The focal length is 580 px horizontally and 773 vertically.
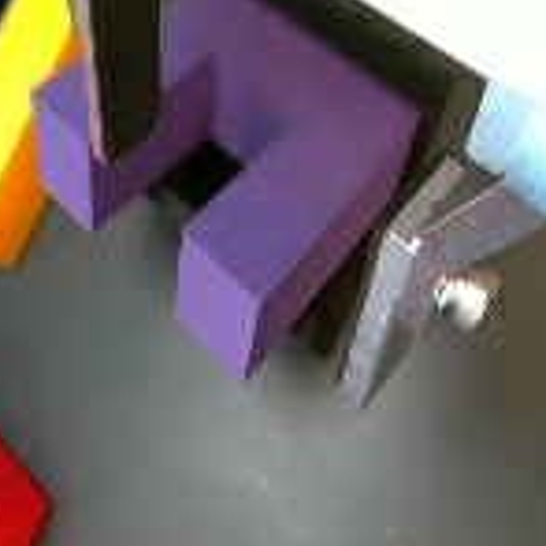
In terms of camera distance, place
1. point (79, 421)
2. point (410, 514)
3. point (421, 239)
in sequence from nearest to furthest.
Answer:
point (421, 239)
point (410, 514)
point (79, 421)

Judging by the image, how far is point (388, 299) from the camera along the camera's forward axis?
0.119 meters

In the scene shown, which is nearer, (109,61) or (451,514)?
(109,61)

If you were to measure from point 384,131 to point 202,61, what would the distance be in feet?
0.225

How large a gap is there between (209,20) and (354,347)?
5.62 inches

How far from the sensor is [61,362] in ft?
0.913

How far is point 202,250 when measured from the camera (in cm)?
16.9

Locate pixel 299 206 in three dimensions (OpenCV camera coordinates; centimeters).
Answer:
(0.8, -1.5, 18.7)

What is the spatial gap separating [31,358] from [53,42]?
115 millimetres

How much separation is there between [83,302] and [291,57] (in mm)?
133

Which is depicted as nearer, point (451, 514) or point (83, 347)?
point (451, 514)

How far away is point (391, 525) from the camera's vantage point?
0.234 metres

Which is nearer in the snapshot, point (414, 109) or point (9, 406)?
point (414, 109)

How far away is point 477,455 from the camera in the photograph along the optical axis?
232 mm

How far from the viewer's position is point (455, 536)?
229 mm

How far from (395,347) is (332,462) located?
12.1 cm

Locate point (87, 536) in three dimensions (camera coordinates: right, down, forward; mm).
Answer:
(-88, 94, 261)

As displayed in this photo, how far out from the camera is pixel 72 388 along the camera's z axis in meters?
0.275

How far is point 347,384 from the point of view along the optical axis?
13.7 cm

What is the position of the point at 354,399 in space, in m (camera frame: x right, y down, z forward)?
(0.019, 0.022, 0.137)

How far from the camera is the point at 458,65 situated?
260 millimetres

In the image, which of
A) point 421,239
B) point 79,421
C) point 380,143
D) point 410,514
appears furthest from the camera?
point 79,421

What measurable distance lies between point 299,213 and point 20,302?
17.5 centimetres
